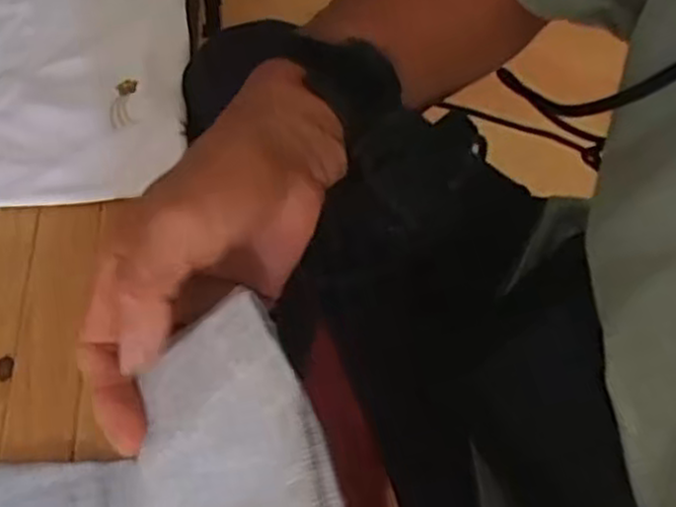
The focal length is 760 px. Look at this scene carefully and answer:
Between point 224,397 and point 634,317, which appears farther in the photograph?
point 634,317

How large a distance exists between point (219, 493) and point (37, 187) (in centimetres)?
34.4

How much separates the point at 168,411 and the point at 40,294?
0.271 meters

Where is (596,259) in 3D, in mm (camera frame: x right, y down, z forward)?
(112, 0, 372)

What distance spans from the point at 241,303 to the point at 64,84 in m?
0.406

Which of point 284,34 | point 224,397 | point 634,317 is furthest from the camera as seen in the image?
point 284,34

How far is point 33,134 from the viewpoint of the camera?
0.575 meters

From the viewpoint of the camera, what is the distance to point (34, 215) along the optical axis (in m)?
0.550

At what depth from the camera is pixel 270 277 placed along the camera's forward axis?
35.0 centimetres

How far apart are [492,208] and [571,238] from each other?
0.219ft

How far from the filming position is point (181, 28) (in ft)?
2.024

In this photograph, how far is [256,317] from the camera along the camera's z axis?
0.281 m

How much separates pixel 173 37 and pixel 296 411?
0.428 meters

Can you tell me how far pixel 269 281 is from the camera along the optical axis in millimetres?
351

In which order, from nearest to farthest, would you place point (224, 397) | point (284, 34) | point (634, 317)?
point (224, 397) → point (634, 317) → point (284, 34)

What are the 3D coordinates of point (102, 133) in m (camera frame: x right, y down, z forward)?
(-0.188, -0.094, 0.571)

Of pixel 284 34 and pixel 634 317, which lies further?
pixel 284 34

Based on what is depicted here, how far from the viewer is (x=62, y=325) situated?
1.683ft

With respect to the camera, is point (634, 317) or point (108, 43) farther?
point (108, 43)

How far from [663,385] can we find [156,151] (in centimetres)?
38.1

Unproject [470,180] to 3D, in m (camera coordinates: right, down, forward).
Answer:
(0.088, -0.055, 0.556)

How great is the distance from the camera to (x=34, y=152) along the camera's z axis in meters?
0.568

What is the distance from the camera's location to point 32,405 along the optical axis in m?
0.488
